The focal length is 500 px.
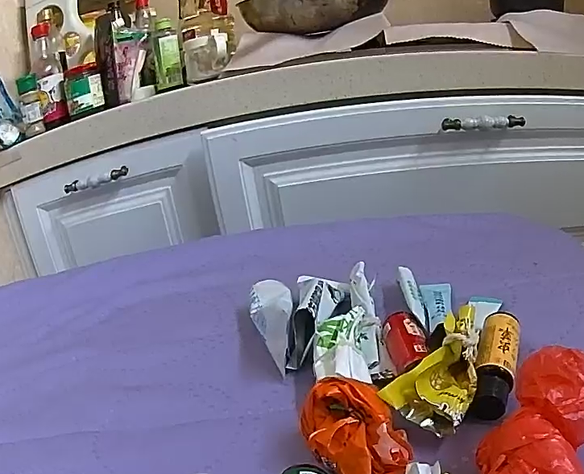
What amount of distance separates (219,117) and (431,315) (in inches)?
20.51

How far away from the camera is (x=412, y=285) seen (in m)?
0.339

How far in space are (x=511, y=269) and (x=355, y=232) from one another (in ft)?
0.548

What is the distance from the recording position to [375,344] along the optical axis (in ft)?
0.962

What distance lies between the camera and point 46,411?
0.315 m

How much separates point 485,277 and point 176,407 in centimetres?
24.6

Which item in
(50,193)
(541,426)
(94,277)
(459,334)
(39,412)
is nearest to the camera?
(541,426)

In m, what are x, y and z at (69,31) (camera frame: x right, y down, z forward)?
(-0.459, -0.418, 0.853)

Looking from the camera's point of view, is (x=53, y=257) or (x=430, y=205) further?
(x=53, y=257)

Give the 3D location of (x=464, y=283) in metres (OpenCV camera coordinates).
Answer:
(0.130, 0.034, 0.358)

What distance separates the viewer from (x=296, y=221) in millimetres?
732

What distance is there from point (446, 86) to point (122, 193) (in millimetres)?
524

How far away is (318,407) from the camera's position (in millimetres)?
215

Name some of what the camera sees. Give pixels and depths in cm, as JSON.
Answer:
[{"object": "wok", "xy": [308, 4], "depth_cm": 83.6}, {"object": "purple cloth", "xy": [18, 414], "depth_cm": 31.7}, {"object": "orange bag ball", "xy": [352, 430], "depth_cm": 20.3}, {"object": "yellow wrapper", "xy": [432, 386], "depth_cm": 22.5}]

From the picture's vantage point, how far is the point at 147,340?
14.83 inches

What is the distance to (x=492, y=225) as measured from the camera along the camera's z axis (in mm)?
461

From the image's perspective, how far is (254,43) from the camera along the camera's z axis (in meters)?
0.872

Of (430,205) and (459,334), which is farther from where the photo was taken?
(430,205)
